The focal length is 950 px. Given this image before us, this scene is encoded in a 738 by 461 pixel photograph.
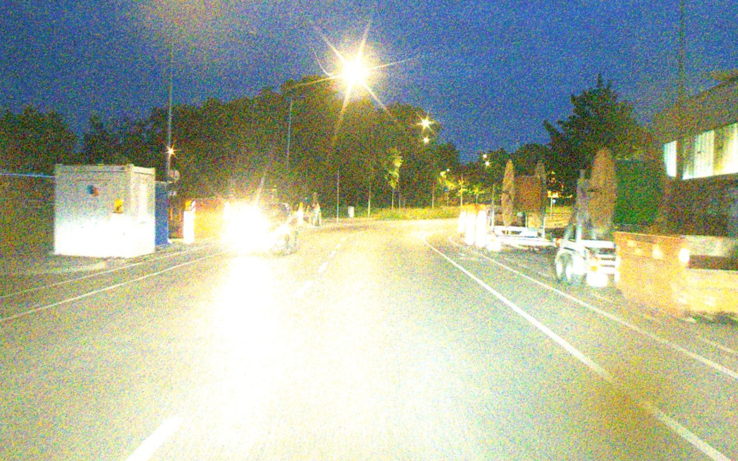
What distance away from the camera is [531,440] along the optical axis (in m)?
6.46

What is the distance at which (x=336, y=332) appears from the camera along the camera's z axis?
11.4 metres

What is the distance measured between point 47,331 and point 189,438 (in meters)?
5.97

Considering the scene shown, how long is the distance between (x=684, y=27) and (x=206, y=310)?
31.3 meters

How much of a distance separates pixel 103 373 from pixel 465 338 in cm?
417

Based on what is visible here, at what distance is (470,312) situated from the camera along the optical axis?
44.1 ft

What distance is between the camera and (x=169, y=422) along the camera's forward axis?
6.86m

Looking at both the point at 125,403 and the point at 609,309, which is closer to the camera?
the point at 125,403

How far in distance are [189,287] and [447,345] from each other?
25.9 feet

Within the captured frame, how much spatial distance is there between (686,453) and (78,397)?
4.72 m

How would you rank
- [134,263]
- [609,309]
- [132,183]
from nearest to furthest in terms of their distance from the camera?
[609,309], [134,263], [132,183]

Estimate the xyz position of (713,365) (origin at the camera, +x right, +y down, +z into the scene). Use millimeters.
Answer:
(3519, 1316, 9703)

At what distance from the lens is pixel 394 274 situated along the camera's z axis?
19710 millimetres

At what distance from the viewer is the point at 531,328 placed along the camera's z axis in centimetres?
1207

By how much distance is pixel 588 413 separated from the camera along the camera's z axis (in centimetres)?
733

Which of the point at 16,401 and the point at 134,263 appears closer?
the point at 16,401

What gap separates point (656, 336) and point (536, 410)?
5028 millimetres

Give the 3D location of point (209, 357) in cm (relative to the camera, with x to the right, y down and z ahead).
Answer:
(-162, 123, 969)

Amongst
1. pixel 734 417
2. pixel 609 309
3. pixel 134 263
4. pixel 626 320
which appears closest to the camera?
pixel 734 417

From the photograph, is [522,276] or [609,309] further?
[522,276]

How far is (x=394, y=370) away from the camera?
885 cm

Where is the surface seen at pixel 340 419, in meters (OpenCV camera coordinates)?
(-0.21, 1.32, 7.03)

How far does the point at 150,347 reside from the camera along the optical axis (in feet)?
33.7
